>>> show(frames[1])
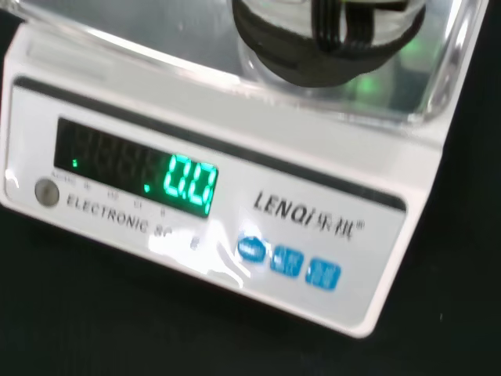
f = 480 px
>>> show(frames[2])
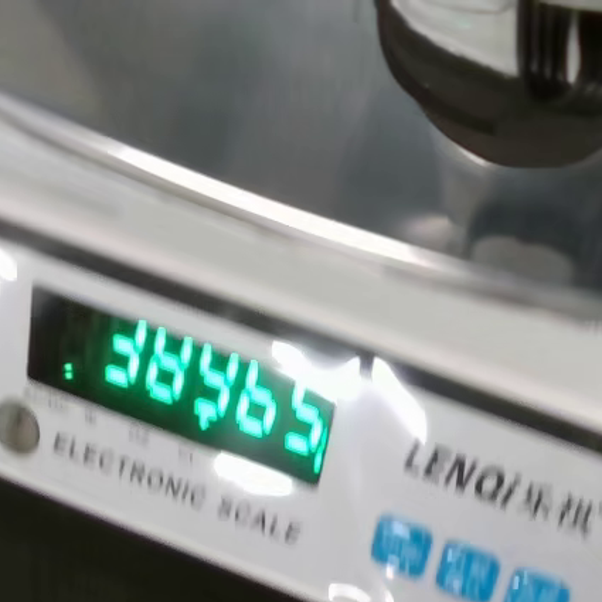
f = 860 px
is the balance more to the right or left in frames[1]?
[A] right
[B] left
[B] left
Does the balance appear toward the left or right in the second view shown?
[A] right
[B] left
[A] right
